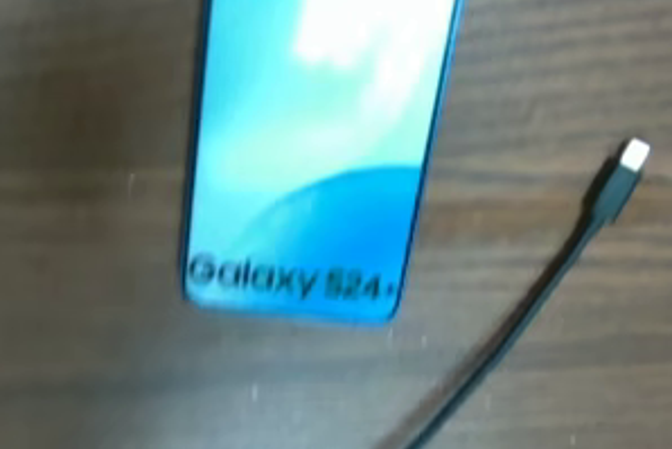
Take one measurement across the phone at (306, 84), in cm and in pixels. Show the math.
Real size ≈ 7.5 cm
Edges: (200, 74), (442, 97)
Size in the image = sqrt((442 - 200)^2 + (97 - 74)^2) = 243 px
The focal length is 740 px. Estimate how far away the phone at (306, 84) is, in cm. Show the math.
Depth = focal length * real size / size in the image = 740 * 7.5 / 243 = 22.8 cm
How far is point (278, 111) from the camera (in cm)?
22.6
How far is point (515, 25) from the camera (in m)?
0.234
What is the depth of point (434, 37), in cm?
22.4
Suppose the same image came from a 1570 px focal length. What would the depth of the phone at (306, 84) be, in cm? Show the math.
Depth = focal length * real size / size in the image = 1570 * 7.5 / 243 = 48.5 cm
